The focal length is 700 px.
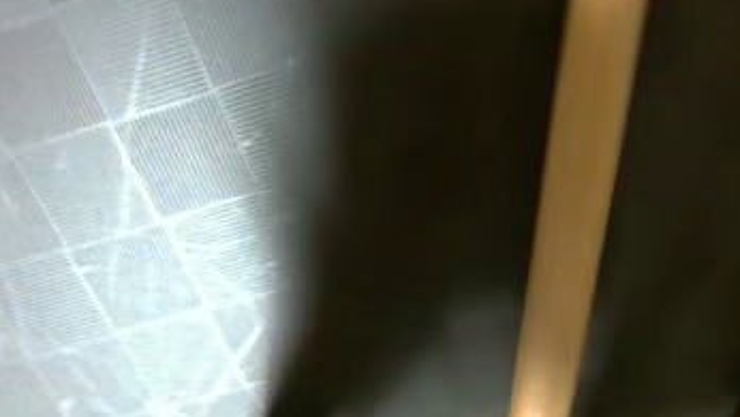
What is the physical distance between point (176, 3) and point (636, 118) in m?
0.05

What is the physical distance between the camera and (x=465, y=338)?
0.09 m

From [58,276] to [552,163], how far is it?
0.200ft

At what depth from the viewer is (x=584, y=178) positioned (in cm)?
7.8

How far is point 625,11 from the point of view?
0.07 m

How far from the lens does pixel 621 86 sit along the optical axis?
73 mm

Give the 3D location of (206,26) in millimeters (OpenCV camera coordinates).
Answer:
(-17, -19, 75)

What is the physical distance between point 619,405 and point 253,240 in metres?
0.05

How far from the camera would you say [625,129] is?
0.08 meters

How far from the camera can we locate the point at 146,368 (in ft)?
0.30

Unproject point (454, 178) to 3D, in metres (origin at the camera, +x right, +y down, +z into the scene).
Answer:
(0.010, -0.003, 0.080)

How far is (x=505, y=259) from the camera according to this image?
84mm

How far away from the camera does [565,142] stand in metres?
0.08

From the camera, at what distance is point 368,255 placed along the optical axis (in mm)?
85

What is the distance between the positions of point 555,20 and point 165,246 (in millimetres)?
52

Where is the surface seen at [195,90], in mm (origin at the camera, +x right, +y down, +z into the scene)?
(-19, -13, 78)

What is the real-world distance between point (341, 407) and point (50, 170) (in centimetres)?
4.6
